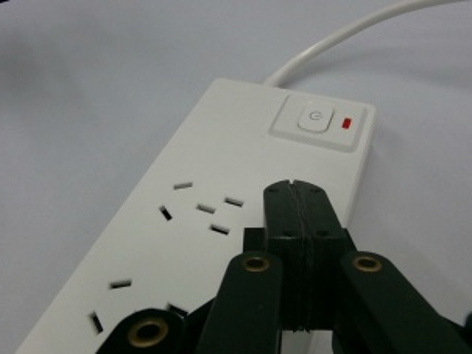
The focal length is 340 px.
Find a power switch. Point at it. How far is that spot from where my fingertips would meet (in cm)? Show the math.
Where the fingertips would meet: at (289, 206), depth ≈ 11.2 cm
Power switch: at (320, 109), depth ≈ 15.2 cm
Forward = object depth - fingertip depth = 15.2 - 11.2 = 4.0 cm
Right of the fingertips ≈ 1.7 cm
Down from the fingertips ≈ -4.1 cm
Straight-line distance = √(forward² + right² + down²) = √(4.0² + 1.7² + (-4.1)²) = 6.0 cm
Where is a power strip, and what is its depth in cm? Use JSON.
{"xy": [262, 136], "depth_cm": 14.9}
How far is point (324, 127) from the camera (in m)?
0.146
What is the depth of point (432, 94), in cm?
18.9
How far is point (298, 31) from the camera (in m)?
0.240
